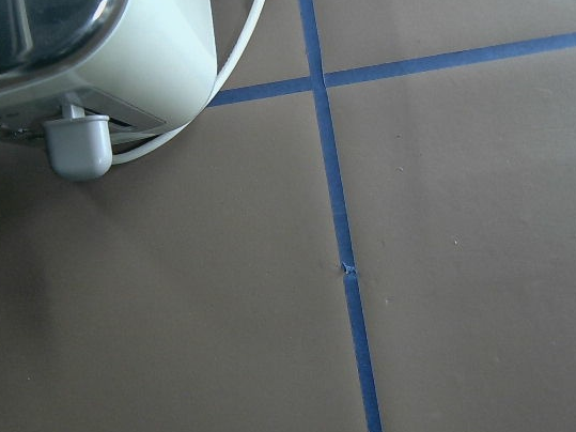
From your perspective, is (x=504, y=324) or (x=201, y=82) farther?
(x=504, y=324)

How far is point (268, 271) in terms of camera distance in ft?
1.153

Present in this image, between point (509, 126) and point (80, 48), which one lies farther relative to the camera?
point (509, 126)

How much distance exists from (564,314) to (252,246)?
0.733 feet

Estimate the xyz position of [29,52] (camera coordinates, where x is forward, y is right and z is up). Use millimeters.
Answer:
(172, -88, 56)

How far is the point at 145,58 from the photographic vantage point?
8.54 inches

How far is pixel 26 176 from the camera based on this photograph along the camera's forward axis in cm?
35.8

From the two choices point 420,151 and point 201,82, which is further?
point 420,151

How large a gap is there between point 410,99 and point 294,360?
200mm

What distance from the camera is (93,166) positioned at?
217mm

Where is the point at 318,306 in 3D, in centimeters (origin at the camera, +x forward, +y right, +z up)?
(35.0, 2.2, -6.3)

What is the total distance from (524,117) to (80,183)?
12.36 inches

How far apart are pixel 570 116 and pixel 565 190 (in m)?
0.052

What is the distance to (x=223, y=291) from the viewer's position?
353mm

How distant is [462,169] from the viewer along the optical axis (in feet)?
1.122

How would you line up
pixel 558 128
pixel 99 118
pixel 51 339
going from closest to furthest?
1. pixel 99 118
2. pixel 558 128
3. pixel 51 339

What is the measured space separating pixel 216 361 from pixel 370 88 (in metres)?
0.220

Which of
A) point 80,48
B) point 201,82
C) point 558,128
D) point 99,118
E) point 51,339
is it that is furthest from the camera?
point 51,339

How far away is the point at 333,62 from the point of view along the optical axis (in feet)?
1.128

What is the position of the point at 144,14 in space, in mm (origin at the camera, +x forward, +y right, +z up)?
(195, -56, 79)

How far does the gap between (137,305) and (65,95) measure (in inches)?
7.53

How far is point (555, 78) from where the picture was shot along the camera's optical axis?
0.336m

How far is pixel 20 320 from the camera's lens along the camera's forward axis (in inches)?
14.25
